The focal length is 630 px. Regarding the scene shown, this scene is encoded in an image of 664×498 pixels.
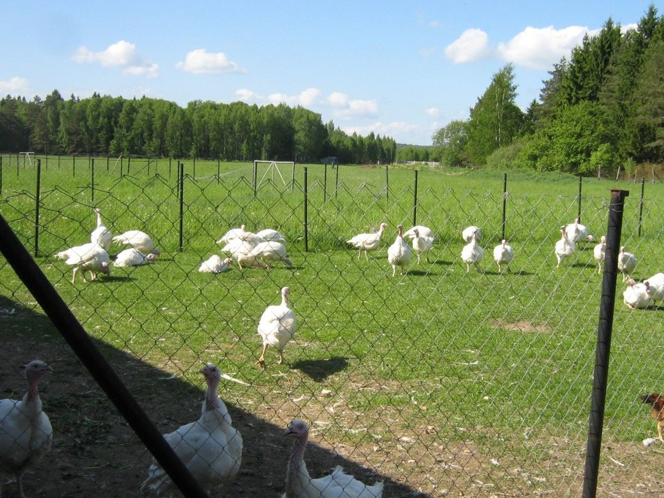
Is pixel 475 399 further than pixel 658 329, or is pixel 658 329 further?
pixel 658 329

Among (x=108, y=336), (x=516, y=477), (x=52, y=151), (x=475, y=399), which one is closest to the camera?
(x=516, y=477)

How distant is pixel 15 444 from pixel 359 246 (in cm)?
1066

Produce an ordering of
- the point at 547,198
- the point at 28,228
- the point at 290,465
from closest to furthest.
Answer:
the point at 290,465 < the point at 28,228 < the point at 547,198

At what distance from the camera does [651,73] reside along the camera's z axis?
5258 cm

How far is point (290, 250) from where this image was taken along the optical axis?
14442 mm

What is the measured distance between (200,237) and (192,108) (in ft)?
95.3

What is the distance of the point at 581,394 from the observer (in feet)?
19.5

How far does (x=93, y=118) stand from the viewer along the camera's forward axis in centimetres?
3146

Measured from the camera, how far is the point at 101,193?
20309 mm

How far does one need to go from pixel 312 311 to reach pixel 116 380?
6.97m

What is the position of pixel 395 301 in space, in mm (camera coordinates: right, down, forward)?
(992, 828, 9838)

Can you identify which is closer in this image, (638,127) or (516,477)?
(516,477)

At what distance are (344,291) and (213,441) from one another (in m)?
6.77

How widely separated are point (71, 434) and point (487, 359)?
4286 mm

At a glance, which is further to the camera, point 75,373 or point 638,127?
point 638,127

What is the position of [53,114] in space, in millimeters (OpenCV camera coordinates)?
(-13536, -6561, 30742)

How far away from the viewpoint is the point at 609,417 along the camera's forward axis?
543 cm

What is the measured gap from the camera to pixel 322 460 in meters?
4.48

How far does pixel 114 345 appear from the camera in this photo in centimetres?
708

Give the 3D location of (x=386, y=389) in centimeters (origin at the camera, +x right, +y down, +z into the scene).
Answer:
(52, 132, 592)

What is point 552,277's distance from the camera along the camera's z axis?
12.1 metres

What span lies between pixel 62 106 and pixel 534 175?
28.3 metres
